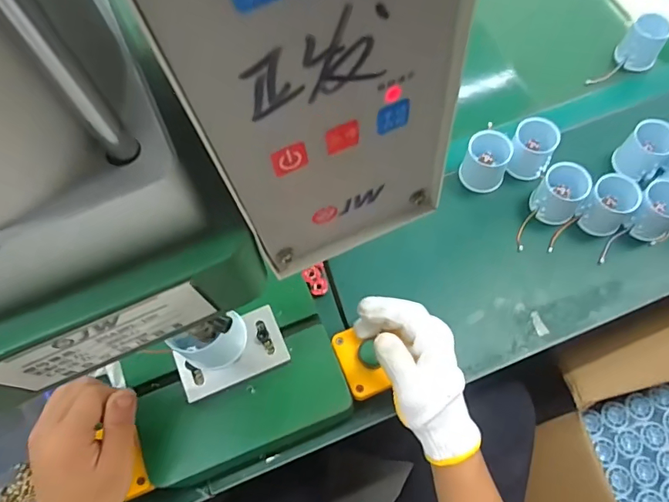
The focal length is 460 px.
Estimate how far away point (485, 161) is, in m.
0.54
